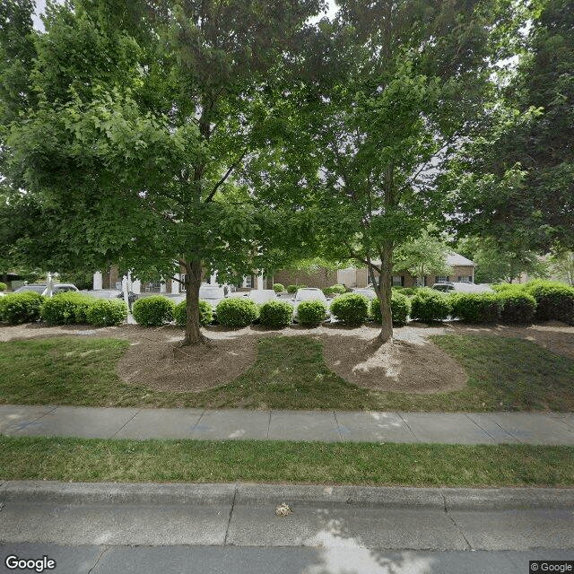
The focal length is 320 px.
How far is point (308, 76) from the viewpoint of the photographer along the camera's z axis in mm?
6730

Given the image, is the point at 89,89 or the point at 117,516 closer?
the point at 117,516

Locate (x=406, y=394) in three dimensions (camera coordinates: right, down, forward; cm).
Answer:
(249, 223, 666)

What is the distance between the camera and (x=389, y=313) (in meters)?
9.11

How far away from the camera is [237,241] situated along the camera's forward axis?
6.50m

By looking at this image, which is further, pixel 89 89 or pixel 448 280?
pixel 448 280

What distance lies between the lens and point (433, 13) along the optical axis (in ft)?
21.0

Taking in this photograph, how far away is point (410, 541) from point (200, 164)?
735 centimetres

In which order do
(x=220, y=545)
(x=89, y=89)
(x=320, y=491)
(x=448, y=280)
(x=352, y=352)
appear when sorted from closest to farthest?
(x=220, y=545), (x=320, y=491), (x=89, y=89), (x=352, y=352), (x=448, y=280)

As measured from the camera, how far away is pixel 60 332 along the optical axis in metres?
10.8

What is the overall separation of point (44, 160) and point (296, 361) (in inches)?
248

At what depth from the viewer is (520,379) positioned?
7.23 meters

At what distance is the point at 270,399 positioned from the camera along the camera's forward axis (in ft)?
20.8

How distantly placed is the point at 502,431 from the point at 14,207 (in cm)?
966

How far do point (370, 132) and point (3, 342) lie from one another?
1166 centimetres

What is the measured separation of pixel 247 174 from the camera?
8.32m

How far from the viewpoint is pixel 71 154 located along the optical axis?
4.66m

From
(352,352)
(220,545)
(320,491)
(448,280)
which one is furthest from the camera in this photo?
(448,280)

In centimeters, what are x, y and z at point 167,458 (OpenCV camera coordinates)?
(-160, 230, 429)

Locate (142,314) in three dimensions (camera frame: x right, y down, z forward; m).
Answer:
(-5.15, 0.97, 11.41)

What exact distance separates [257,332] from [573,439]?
7870 millimetres

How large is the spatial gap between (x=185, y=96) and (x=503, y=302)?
12269mm

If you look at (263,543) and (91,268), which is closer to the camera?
(263,543)
